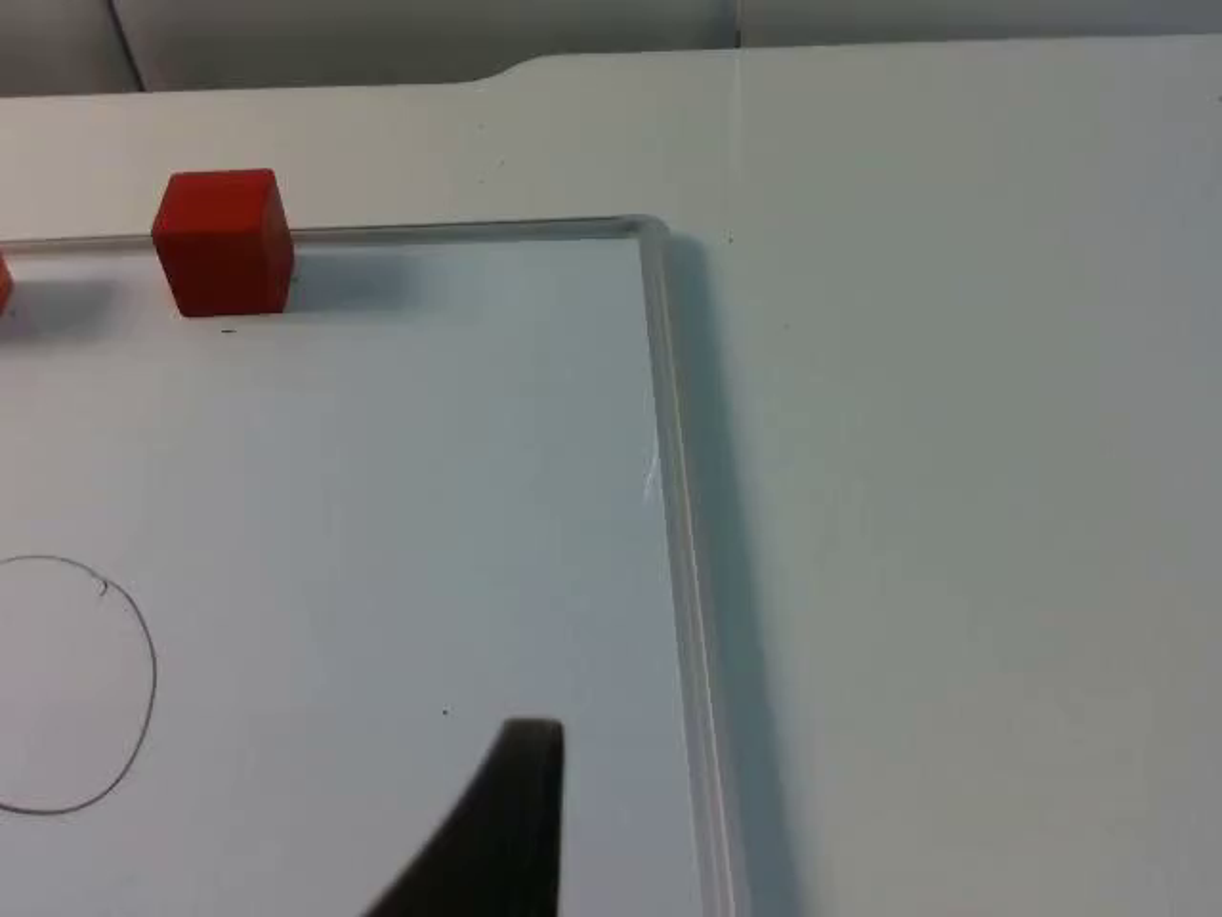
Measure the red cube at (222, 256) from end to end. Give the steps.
Physical size ≈ 6.5 cm
Opposite edges: (220, 173), (225, 314)
Apparent size = √((225 - 220)² + (314 - 173)²) = 141 px
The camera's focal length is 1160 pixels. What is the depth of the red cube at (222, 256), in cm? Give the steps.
Distance = focal length × physical size / apparent size = 1160 × 6.5 / 141 = 53.5 cm
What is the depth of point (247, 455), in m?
0.510
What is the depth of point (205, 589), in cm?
46.3
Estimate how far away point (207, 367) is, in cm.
54.8
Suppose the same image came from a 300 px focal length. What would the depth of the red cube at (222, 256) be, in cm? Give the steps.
Distance = focal length × physical size / apparent size = 300 × 6.5 / 141 = 13.8 cm
